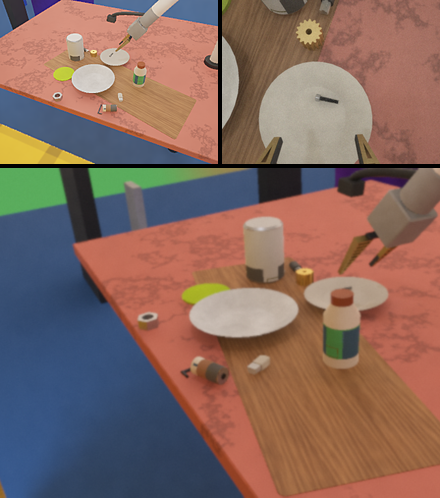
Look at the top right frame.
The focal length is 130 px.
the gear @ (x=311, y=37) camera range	155 mm
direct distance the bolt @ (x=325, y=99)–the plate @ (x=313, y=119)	32 mm
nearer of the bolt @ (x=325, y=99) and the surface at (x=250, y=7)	The bolt @ (x=325, y=99)
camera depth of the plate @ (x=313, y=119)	165 mm
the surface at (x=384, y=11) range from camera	177 mm
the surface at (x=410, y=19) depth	173 mm
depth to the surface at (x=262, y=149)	170 mm
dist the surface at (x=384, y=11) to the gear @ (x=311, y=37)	110 mm
